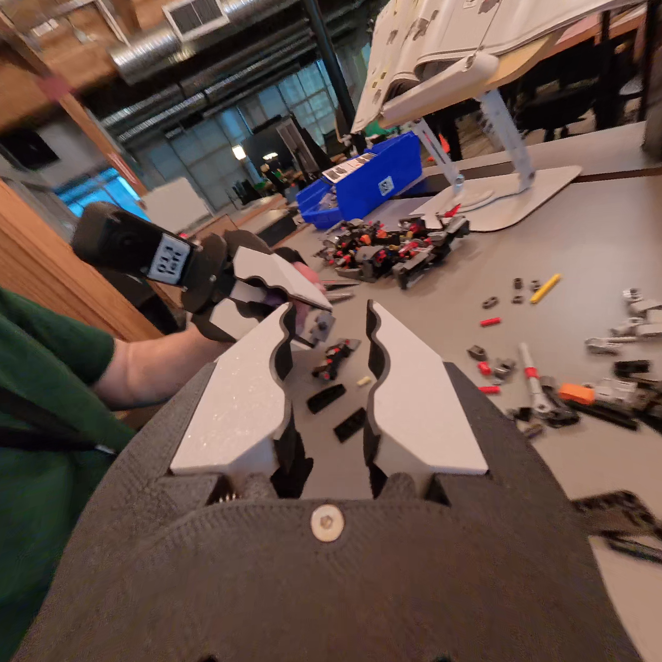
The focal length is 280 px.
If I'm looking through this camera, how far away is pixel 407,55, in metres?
0.363 metres
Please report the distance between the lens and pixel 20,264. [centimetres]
57.4 centimetres
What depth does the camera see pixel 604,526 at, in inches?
4.8 inches
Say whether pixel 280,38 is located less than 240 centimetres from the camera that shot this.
no
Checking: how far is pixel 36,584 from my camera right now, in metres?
0.189 metres
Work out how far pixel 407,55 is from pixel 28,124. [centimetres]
615.9 centimetres
